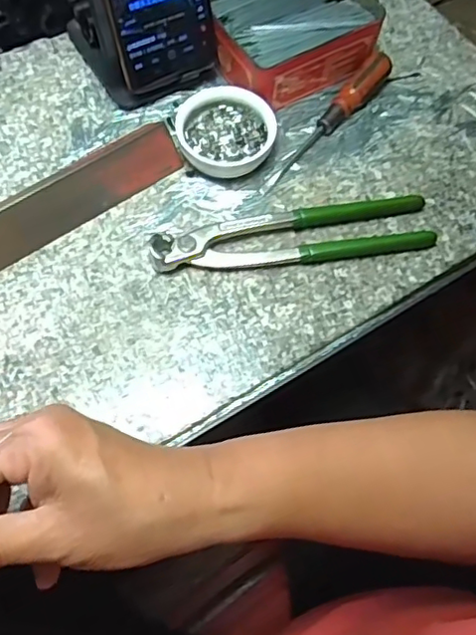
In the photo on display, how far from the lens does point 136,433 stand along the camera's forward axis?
365mm

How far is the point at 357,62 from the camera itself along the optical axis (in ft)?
1.586

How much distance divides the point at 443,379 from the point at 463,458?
0.692m

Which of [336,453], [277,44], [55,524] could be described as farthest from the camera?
[277,44]

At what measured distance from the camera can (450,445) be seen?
0.981ft

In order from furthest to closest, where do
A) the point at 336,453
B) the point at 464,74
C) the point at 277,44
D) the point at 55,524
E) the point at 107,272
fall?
1. the point at 464,74
2. the point at 277,44
3. the point at 107,272
4. the point at 336,453
5. the point at 55,524

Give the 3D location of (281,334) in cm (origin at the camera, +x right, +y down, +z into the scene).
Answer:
(2.9, 1.2, 39.8)

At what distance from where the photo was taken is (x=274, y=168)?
17.80 inches

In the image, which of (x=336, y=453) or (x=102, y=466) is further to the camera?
(x=336, y=453)

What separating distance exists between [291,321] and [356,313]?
0.045m

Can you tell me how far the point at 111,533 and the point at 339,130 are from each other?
14.02 inches

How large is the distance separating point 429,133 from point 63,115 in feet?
0.964

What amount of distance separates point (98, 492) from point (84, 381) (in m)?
0.145

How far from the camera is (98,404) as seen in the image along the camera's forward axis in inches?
14.60

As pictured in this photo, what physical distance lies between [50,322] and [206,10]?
263 mm

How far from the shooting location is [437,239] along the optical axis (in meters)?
0.438

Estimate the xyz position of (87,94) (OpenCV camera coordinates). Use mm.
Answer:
(-123, -182, 478)

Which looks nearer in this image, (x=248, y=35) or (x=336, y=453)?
(x=336, y=453)

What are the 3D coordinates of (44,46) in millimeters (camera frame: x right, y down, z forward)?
(-166, -231, 499)

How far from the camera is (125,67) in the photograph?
1.440 ft

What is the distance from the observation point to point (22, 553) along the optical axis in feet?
0.785

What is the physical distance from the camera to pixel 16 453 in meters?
0.240

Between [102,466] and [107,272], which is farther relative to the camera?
[107,272]
